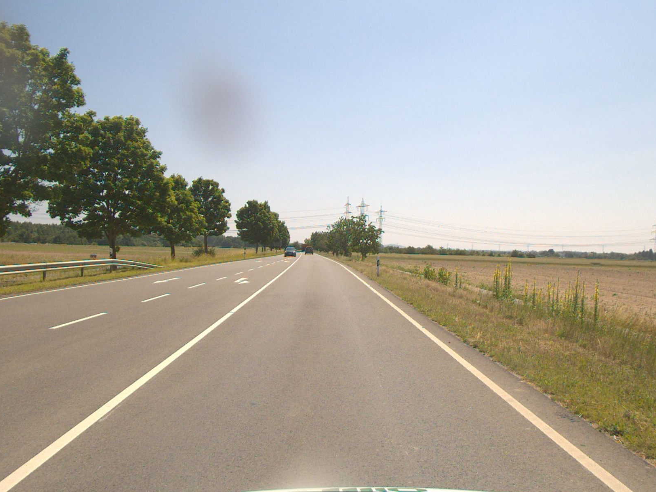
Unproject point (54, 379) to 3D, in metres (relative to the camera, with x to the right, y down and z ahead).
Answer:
(-3.09, 1.43, 7.54)

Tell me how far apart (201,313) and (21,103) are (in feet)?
45.2

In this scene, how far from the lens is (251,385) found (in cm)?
732

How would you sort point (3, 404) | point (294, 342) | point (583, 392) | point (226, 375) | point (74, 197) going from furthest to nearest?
point (74, 197)
point (294, 342)
point (226, 375)
point (583, 392)
point (3, 404)

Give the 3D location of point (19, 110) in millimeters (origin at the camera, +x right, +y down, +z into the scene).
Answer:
(-11123, -4643, 24072)

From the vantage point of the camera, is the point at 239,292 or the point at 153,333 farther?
the point at 239,292

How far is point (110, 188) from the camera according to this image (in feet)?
127

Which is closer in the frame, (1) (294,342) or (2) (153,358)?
(2) (153,358)

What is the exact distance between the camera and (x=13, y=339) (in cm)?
1068

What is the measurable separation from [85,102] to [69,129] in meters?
1.32

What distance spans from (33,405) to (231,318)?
25.7 feet

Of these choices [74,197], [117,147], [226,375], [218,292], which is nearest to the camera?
[226,375]

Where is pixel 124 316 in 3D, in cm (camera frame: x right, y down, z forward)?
(-440, 145, 1443)

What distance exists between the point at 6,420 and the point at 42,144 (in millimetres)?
22796

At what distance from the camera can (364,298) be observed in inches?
769

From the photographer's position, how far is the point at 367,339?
10.9 metres

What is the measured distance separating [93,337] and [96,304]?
6.48m

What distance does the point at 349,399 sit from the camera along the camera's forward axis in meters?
6.74

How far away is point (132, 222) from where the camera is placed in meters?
40.6

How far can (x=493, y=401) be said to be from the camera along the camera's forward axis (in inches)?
258

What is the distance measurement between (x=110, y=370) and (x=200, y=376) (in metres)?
1.27

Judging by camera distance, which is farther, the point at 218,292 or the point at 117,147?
the point at 117,147

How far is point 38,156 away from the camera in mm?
24949
